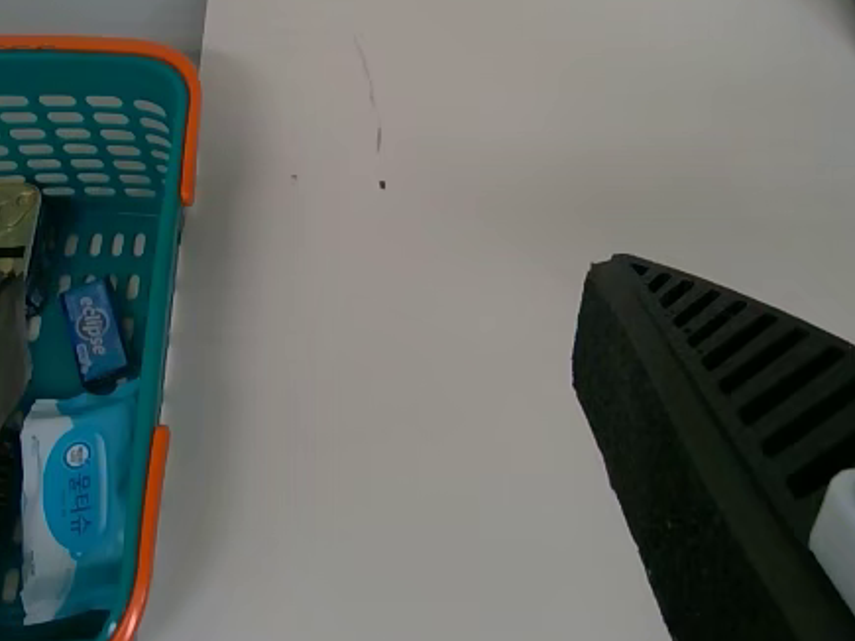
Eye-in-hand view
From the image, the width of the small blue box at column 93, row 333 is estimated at 38mm.
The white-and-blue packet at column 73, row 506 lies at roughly 487mm from the camera.
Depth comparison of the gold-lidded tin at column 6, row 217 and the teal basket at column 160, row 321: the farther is the gold-lidded tin.
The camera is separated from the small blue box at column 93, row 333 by 571mm.
